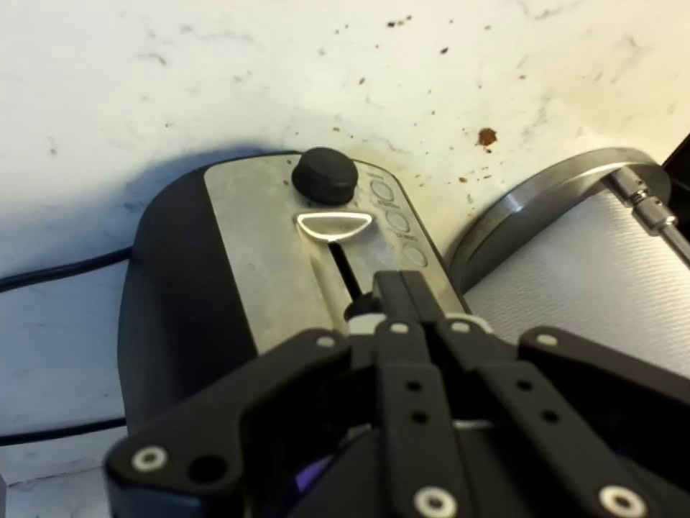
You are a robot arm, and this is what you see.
estimated depth of the surface at 299,200: 8.8in
sensor-to-surface at 527,293 distance: 14.4in
less depth (the surface at 416,285 vs the surface at 167,84): the surface at 416,285
Euclidean distance the surface at 416,285 to the surface at 622,60: 8.8in
